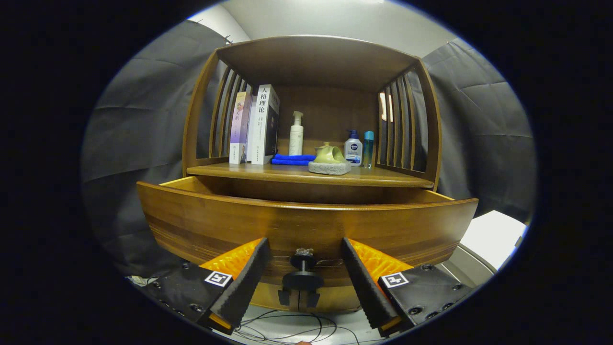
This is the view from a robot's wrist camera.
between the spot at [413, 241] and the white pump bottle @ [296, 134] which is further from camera white pump bottle @ [296, 134]
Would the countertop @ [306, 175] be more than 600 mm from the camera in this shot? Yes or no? no
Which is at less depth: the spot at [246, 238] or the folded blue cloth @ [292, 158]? spot at [246, 238]
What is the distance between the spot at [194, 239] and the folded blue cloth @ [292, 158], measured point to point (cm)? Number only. 35
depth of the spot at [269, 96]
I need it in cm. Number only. 37
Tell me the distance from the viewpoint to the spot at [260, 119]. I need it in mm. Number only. 383
